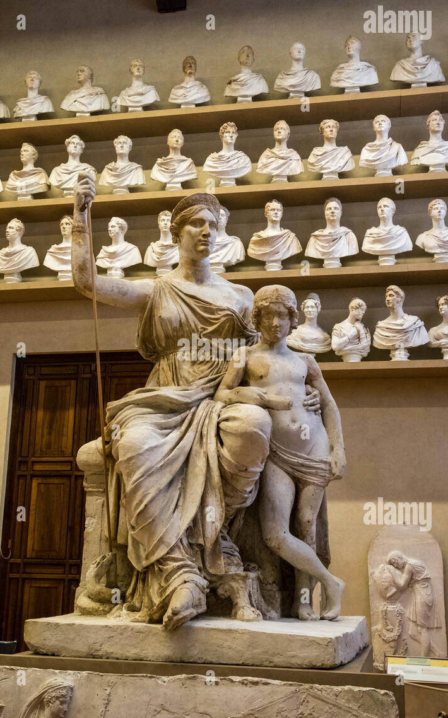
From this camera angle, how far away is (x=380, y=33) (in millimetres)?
8456

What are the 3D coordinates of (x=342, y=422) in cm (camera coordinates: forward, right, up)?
(752, 111, -60)

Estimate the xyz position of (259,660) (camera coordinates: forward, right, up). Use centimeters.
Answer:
(263, 12, -101)

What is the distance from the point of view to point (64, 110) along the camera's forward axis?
890 centimetres

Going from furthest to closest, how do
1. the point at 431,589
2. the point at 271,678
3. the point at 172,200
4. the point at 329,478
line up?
the point at 172,200
the point at 431,589
the point at 329,478
the point at 271,678

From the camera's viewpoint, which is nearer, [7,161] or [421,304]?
[421,304]

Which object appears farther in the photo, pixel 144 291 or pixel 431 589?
pixel 431 589

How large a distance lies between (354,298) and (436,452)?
5.22 feet

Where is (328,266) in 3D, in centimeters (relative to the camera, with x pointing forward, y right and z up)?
(749, 97, 86)

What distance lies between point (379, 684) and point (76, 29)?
338 inches

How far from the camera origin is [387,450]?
727 centimetres

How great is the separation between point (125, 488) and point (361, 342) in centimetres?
455

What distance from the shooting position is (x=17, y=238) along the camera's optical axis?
828 centimetres

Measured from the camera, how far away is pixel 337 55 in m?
8.45

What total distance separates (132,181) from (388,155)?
2.56 metres

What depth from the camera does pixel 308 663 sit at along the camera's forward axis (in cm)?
260

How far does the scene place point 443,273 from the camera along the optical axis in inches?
288

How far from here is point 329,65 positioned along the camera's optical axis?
27.7 feet

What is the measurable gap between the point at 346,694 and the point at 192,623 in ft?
1.91

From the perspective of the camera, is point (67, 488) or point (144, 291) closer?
point (144, 291)

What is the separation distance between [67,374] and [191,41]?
3930 mm

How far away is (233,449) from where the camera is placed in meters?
2.94

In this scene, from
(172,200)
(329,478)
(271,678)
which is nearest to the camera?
(271,678)
